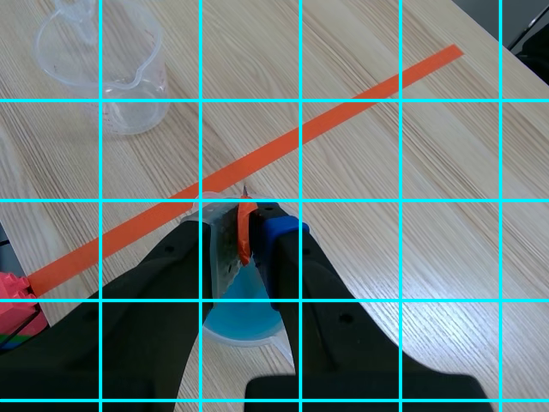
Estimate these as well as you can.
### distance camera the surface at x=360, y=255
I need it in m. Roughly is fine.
0.31 metres.

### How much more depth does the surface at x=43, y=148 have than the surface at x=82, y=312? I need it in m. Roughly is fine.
I'd say 0.25 metres.

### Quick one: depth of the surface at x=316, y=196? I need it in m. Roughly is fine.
I'd estimate 0.33 metres.

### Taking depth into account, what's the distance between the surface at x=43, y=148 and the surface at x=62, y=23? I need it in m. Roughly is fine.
Estimated: 0.11 metres.

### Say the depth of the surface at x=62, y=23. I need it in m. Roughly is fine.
Approximately 0.27 metres.

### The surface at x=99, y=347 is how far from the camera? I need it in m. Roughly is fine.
Looks like 0.06 metres.

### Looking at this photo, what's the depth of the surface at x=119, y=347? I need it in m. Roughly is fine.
0.06 metres, roughly.

